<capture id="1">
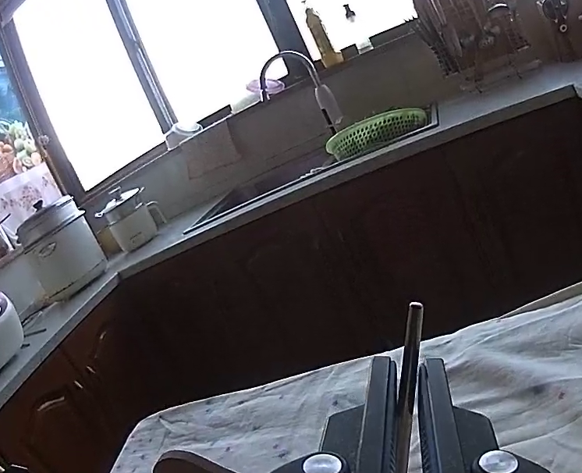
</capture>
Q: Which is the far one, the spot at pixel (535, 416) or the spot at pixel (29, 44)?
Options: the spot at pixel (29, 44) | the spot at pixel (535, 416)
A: the spot at pixel (29, 44)
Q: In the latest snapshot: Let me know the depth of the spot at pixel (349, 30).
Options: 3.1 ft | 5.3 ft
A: 5.3 ft
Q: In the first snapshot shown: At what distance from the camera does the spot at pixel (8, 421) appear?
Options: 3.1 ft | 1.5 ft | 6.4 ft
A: 3.1 ft
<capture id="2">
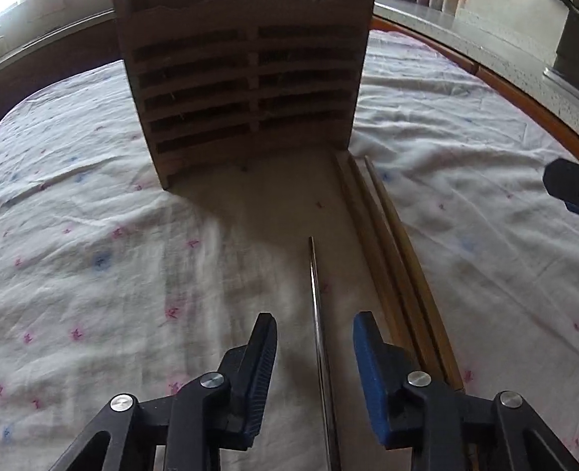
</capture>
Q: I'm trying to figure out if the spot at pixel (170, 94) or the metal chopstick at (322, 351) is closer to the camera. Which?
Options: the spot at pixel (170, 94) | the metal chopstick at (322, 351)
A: the metal chopstick at (322, 351)
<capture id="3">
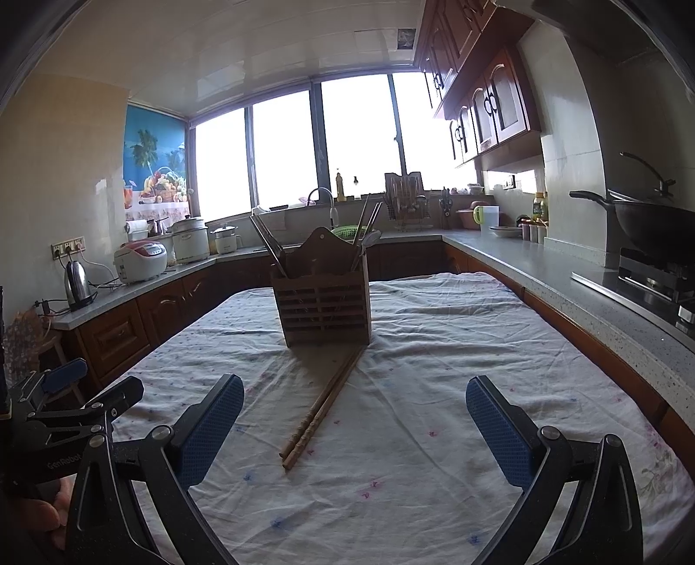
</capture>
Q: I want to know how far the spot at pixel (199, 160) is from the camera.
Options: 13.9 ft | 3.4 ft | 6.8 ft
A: 6.8 ft
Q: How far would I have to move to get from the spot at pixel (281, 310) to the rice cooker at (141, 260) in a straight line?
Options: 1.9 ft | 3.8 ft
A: 3.8 ft
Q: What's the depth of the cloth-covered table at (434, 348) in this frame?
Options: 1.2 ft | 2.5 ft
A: 1.2 ft
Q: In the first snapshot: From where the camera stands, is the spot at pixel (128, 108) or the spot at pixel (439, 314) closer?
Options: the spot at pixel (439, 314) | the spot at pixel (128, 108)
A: the spot at pixel (439, 314)
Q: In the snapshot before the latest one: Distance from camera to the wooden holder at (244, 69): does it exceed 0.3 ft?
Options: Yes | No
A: Yes
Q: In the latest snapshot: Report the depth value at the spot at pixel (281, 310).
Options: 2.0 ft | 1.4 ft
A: 1.4 ft
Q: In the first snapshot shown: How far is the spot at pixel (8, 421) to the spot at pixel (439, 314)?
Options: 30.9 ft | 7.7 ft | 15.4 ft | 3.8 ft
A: 3.8 ft
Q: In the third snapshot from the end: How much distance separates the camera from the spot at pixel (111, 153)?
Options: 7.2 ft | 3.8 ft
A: 7.2 ft
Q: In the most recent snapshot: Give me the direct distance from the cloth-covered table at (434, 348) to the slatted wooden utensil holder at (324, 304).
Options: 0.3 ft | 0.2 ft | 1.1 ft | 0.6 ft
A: 0.6 ft
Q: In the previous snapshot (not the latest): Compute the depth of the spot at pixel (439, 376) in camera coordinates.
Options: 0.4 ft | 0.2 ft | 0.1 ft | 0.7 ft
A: 0.4 ft
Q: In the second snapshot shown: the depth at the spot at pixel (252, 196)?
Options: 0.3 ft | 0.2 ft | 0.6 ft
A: 0.6 ft
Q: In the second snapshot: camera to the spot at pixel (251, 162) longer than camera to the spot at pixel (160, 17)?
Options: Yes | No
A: Yes
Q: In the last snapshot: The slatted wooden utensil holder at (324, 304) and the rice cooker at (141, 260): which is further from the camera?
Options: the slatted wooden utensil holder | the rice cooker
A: the rice cooker
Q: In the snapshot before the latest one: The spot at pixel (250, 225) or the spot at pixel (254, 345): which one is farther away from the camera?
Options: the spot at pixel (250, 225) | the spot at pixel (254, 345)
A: the spot at pixel (250, 225)
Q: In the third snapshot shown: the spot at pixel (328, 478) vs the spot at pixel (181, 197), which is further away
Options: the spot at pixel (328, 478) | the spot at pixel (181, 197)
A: the spot at pixel (181, 197)
